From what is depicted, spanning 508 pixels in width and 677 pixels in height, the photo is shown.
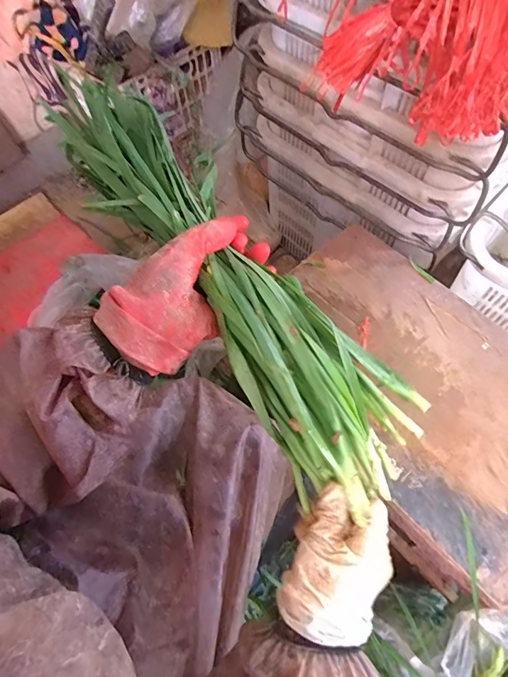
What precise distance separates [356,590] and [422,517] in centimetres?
25.1

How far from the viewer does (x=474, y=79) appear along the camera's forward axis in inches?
15.34

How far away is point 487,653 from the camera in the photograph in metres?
0.496

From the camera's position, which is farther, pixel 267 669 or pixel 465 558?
pixel 465 558

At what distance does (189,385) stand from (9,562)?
0.314 metres

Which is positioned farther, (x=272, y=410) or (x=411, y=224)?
(x=411, y=224)

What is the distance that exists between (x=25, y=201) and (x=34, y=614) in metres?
1.303

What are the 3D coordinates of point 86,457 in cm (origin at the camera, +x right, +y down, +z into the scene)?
(-11.7, 8.3, 28.4)

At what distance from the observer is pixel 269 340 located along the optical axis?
0.298 metres

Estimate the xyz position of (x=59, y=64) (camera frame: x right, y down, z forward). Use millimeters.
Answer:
(-424, -600, 890)

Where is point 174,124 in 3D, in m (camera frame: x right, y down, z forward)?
(-0.186, -0.499, 0.950)

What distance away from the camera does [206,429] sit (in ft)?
1.603

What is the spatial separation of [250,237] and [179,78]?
1.234 ft

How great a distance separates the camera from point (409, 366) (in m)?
0.590

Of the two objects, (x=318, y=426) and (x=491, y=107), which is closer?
(x=318, y=426)

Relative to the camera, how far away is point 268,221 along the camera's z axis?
1046 mm

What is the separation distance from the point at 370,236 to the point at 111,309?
519mm

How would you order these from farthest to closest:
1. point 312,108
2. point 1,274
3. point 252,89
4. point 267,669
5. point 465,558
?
point 1,274 → point 252,89 → point 312,108 → point 465,558 → point 267,669

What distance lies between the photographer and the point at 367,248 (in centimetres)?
68.5

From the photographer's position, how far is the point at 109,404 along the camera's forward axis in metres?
0.279

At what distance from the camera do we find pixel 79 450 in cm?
28.0

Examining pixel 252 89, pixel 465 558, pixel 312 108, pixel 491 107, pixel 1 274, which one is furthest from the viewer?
pixel 1 274

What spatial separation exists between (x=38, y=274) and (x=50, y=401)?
107.4 centimetres
